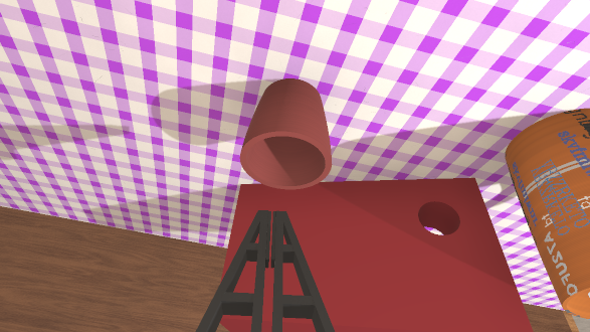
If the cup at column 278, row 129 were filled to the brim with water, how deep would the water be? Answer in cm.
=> 4.6
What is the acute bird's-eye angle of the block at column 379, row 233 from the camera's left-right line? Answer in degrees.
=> 8
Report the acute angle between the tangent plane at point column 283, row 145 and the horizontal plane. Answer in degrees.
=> 82
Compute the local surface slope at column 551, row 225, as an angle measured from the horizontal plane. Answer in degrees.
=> 88
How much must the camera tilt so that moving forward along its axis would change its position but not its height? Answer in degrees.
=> 38
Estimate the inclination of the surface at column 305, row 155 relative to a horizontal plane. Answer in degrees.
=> 84
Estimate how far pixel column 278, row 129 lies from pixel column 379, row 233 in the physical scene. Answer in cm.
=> 12.5
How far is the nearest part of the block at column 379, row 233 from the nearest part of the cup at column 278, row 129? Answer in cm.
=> 6.3
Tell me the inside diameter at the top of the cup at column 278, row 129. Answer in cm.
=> 4.3
